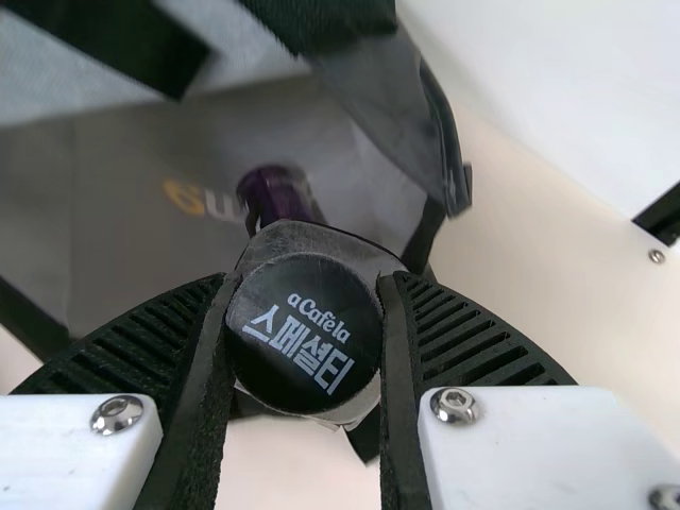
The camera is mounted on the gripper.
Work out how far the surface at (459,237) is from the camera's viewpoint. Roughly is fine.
The camera is 39 centimetres from the surface at (459,237).
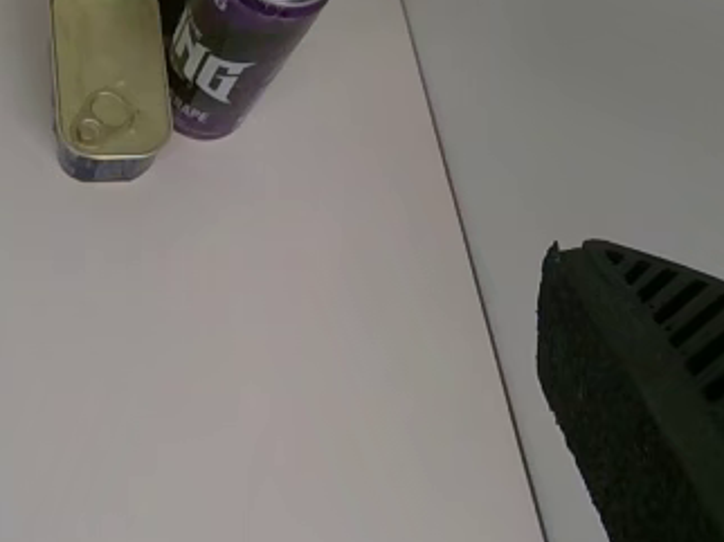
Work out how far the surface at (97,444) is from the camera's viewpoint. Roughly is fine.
The camera is 43 centimetres from the surface at (97,444).
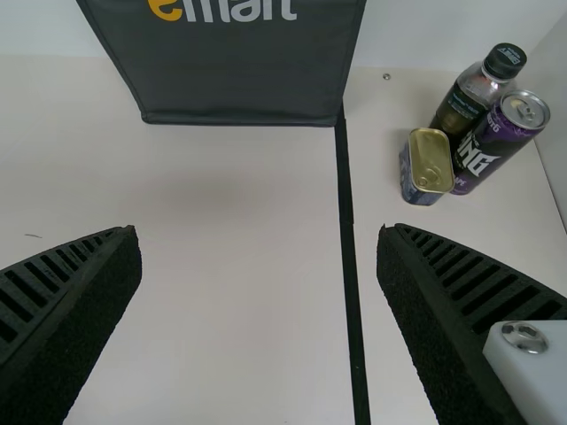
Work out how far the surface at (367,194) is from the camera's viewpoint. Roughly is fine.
The camera is 49 centimetres from the surface at (367,194).
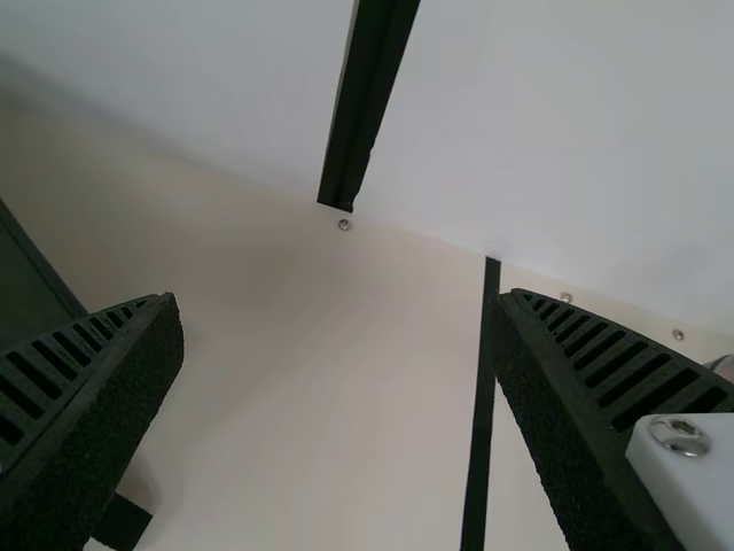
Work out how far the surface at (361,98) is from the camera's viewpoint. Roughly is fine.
The camera is 37 centimetres from the surface at (361,98).
